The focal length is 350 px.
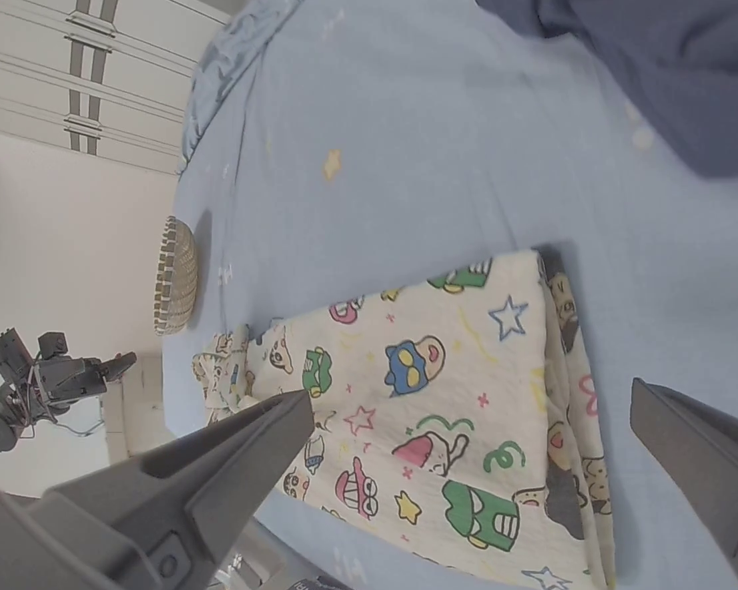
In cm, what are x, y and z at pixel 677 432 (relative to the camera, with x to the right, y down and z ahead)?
(6.8, 3.6, 5.9)

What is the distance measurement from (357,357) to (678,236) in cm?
23.1

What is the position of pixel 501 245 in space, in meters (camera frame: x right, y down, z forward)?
(0.074, -0.026, 0.184)

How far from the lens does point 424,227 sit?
233 millimetres

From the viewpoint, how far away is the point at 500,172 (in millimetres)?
184

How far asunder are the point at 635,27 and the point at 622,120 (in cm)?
5.9

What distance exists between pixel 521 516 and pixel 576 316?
0.104 metres

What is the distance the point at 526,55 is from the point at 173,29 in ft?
5.312

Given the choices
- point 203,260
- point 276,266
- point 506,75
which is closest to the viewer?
point 506,75

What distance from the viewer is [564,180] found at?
0.497ft

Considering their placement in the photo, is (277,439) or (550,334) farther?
(550,334)

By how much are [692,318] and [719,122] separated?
3.23 inches

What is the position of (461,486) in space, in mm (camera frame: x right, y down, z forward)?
(45, 108, 180)

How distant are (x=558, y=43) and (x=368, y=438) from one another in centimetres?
27.0

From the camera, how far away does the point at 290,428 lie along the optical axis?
0.095 m

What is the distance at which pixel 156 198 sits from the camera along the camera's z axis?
11.115ft

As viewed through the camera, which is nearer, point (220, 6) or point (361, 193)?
point (361, 193)

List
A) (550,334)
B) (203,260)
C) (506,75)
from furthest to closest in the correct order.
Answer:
(203,260) → (506,75) → (550,334)

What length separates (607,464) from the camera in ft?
0.434

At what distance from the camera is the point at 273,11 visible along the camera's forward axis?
1.926 ft

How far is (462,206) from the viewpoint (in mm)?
207

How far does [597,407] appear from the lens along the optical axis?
0.138m

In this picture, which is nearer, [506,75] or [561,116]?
[561,116]
